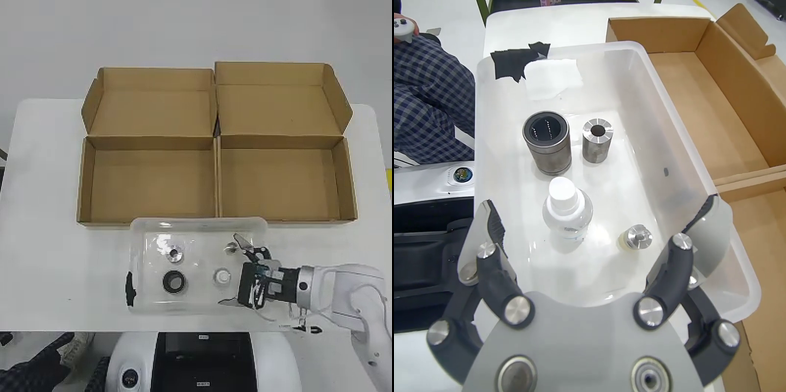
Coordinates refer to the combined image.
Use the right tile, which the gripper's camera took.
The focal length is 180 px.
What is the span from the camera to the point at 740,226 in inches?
9.09

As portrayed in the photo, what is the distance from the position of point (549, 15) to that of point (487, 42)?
0.536ft

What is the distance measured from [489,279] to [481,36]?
1936mm

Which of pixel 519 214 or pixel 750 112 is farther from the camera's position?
pixel 750 112

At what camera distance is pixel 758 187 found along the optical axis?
195mm

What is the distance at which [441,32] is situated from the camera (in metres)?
1.241

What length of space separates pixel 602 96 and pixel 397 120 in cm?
47.6

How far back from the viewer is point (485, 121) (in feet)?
0.557

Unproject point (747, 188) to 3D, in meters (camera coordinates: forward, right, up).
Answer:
(0.186, 0.174, 0.008)

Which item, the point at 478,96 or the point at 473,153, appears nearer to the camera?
the point at 478,96

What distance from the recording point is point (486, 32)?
35.4 centimetres

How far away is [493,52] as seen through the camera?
0.598 feet

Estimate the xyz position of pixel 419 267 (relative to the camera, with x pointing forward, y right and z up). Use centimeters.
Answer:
(46.5, -46.5, -19.4)

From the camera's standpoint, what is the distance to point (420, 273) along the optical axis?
1.512 feet

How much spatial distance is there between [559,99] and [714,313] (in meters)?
0.281

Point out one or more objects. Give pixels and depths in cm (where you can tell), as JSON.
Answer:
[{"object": "large dark bearing sleeve", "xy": [547, 146], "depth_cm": 18.4}, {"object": "smaller steel cylinder", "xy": [597, 144], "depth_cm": 21.2}, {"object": "small clear bottle", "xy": [566, 219]}]

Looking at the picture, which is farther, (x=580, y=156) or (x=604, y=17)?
(x=604, y=17)

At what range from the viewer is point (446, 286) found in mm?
471
